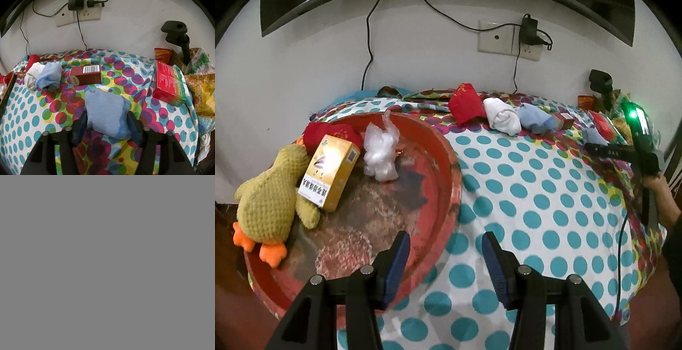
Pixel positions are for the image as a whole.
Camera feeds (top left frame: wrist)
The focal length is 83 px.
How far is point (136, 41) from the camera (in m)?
0.217
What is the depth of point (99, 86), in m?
0.163
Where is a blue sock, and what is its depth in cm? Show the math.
Position in the image: (106, 110)
Edge pixels: (87, 114), (126, 113)
Size in the image = √((126 - 87)² + (114 - 113)²) = 39 px
True size ≈ 5.0 cm
Distance = focal length · true size / size in the image = 83 · 5.0 / 39 = 10.6 cm
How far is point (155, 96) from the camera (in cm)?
14.0
